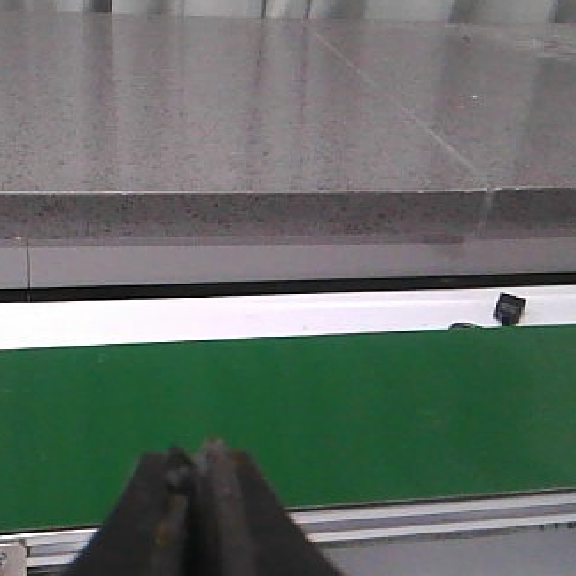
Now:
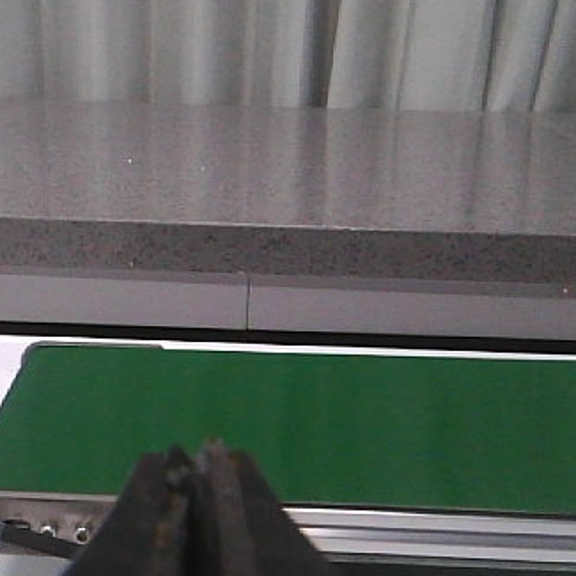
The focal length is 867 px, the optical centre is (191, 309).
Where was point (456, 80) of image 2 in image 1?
out of view
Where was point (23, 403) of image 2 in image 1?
out of view
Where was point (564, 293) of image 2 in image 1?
[317, 241]
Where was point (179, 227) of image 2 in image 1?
out of view
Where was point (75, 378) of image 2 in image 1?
out of view
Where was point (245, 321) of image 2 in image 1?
[23, 281]
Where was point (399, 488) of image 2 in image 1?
hidden
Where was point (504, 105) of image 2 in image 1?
[283, 9]
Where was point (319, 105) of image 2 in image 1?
[104, 10]
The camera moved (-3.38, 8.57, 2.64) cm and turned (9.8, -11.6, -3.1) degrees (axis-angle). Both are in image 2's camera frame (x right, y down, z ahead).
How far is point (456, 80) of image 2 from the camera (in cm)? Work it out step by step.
In image 1: out of view, so can't triangulate
Estimated depth ≈ 117.5 cm
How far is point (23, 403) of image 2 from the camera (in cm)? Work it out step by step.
In image 1: out of view, so can't triangulate
Estimated depth ≈ 43.2 cm
